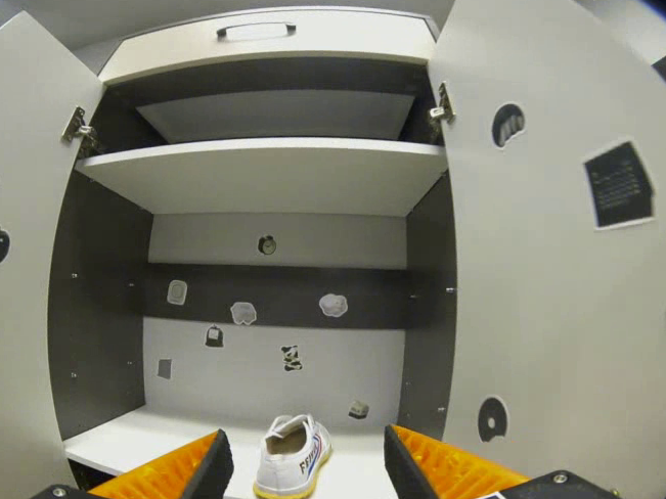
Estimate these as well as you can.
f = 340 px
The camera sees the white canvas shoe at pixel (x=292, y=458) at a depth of 10.8 inches.
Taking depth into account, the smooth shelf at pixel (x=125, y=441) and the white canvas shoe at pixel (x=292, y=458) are 11.1 inches apart.
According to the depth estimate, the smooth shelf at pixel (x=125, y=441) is 13.0 inches from the camera.
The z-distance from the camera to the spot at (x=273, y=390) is 20.7 inches.
